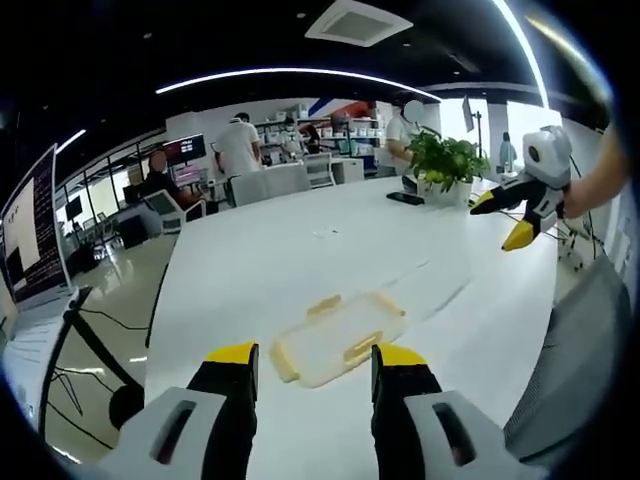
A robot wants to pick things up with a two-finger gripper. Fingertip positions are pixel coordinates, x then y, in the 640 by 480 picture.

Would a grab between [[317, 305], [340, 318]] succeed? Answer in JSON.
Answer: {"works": true}

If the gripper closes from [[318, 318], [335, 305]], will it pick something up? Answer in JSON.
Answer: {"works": false, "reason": "too_narrow"}

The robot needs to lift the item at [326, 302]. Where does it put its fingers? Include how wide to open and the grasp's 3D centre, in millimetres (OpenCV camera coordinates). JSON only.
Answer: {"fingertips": [[302, 326], [346, 301]], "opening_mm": 84, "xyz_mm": [15, 102, 319]}

